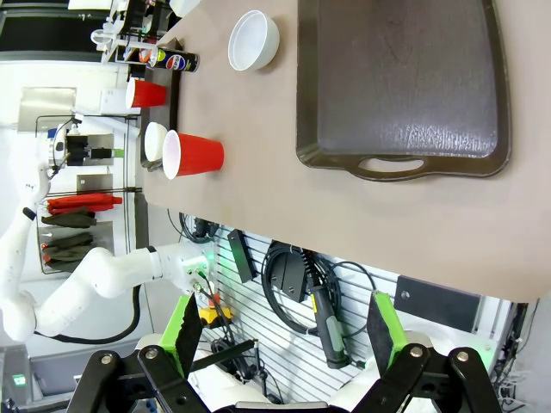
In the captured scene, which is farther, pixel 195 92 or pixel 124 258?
pixel 124 258

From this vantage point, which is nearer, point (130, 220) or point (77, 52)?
point (77, 52)

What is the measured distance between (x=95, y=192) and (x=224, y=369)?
11.883 feet

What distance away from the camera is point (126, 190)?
12.941 ft

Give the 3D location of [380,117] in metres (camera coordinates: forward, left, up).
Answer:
(0.358, -0.123, 0.117)

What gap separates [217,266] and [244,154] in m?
0.52

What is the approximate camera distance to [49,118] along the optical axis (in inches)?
117.57

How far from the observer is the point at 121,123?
12.001 feet

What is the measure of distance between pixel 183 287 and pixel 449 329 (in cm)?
82.8

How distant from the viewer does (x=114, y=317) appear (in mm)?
3895

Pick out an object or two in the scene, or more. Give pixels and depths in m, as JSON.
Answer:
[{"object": "slatted panel", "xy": [250, 323], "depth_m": 0.881}]

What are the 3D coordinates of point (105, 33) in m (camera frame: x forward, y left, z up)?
(2.108, 1.520, 1.571)

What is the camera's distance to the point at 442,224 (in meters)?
0.31

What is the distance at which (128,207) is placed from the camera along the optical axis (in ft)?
13.14

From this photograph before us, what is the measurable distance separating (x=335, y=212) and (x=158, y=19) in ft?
9.06

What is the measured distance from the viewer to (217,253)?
3.250 ft

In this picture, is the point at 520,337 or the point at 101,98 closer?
the point at 520,337

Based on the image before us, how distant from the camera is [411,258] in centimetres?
34.5
